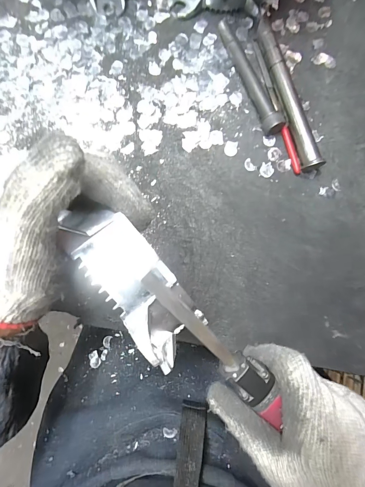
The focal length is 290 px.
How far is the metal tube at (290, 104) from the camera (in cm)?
33.9
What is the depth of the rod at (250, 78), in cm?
34.0
